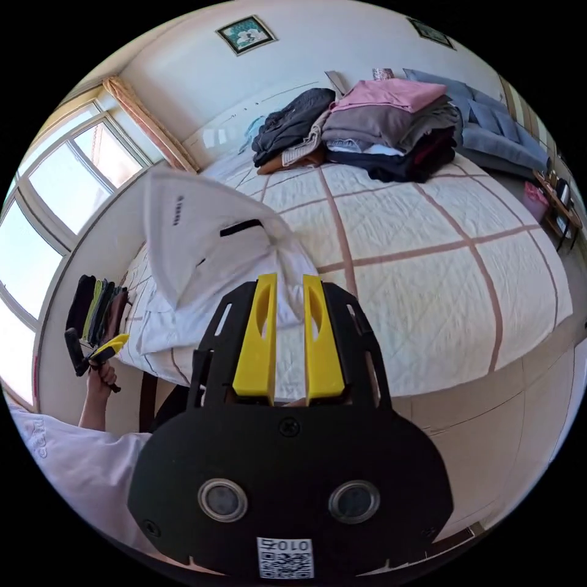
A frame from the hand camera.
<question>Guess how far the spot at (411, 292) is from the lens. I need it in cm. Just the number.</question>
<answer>16.3</answer>
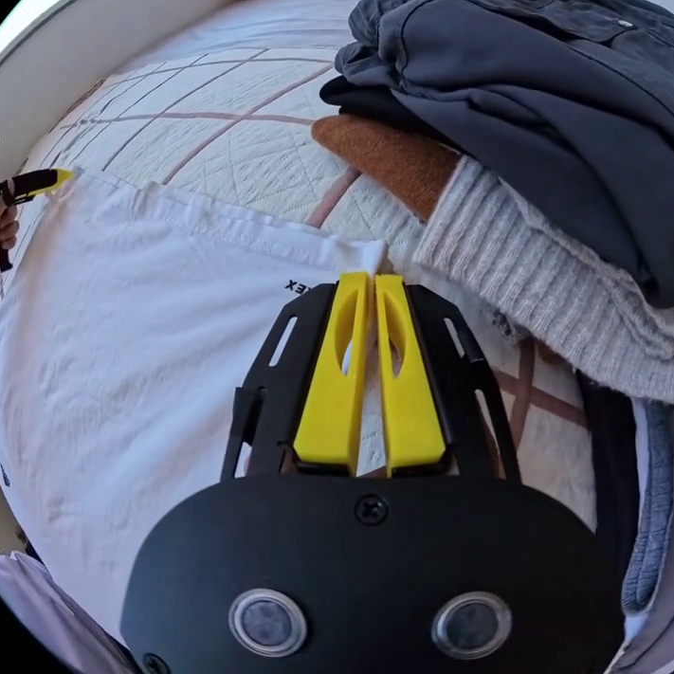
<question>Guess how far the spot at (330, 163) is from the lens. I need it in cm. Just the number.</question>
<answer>19.9</answer>
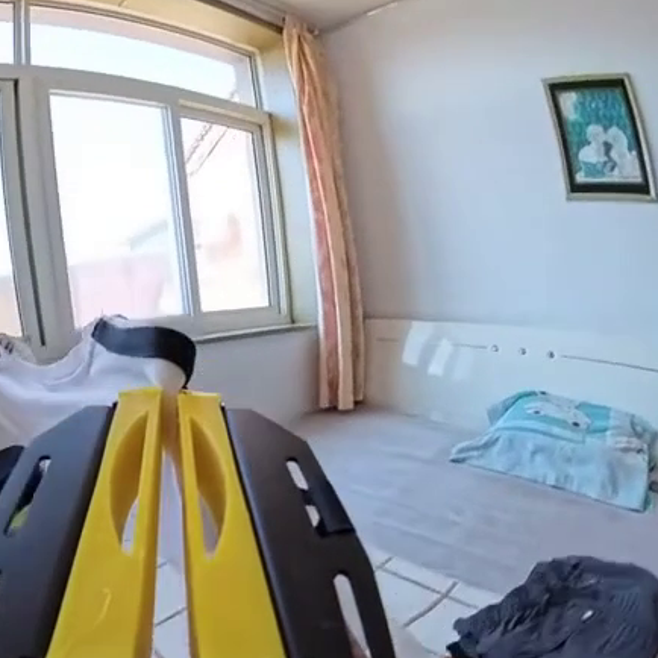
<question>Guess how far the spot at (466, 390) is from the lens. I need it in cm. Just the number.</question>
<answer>209.3</answer>
